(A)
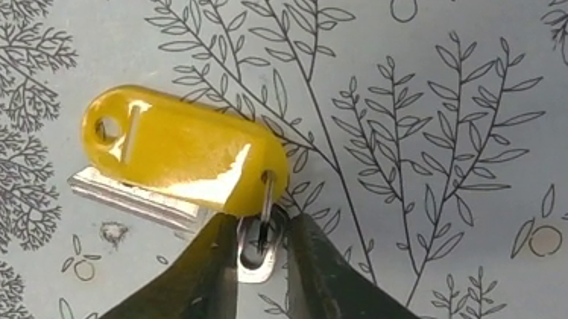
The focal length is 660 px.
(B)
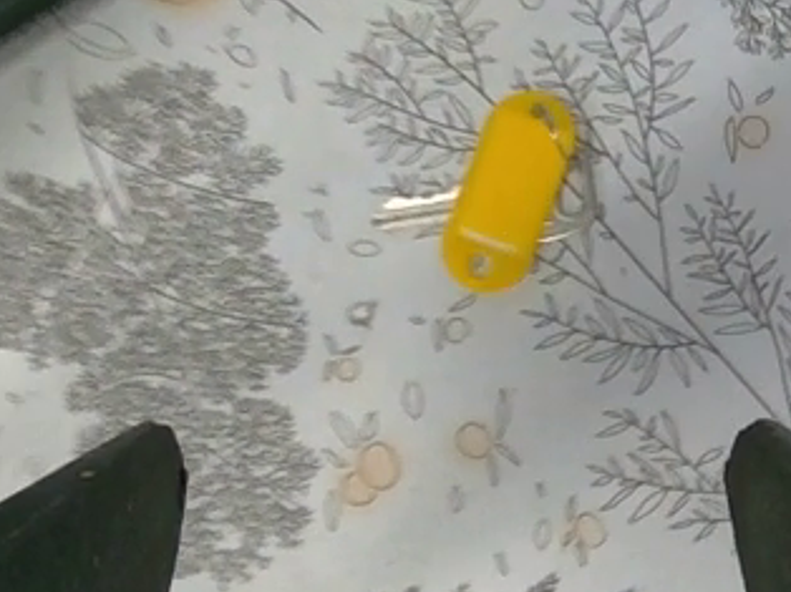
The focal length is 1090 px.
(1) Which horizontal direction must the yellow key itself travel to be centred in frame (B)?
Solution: left
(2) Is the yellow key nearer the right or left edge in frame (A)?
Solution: left
